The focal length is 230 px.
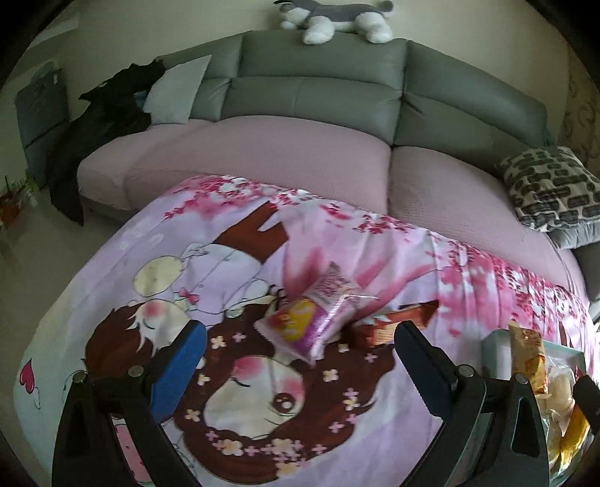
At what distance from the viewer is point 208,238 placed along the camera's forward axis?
11.09 inches

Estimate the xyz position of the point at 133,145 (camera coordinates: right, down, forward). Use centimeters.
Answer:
(-65.4, -44.5, 65.4)

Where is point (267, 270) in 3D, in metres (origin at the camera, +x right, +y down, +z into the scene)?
(-0.035, 0.014, 0.251)

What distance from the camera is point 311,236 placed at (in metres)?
0.29

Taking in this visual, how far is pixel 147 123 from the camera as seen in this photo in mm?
746

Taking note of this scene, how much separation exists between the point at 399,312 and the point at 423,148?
782 millimetres

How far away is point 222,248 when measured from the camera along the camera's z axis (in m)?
0.27

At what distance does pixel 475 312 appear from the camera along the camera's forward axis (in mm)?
224

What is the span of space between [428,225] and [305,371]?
1.110 ft

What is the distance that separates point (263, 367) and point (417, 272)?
0.704ft

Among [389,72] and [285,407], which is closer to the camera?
[285,407]

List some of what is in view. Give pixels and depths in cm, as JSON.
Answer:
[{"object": "sofa", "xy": [319, 94], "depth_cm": 73.6}, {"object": "pink-and-yellow plastic snack packet", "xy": [311, 318], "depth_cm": 18.8}]

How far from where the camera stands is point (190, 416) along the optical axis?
0.15m

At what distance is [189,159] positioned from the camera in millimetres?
524

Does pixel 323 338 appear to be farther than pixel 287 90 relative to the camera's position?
No

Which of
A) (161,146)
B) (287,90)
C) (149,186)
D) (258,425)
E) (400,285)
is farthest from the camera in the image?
(287,90)

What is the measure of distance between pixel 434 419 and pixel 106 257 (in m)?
0.44

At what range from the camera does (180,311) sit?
21.0 cm
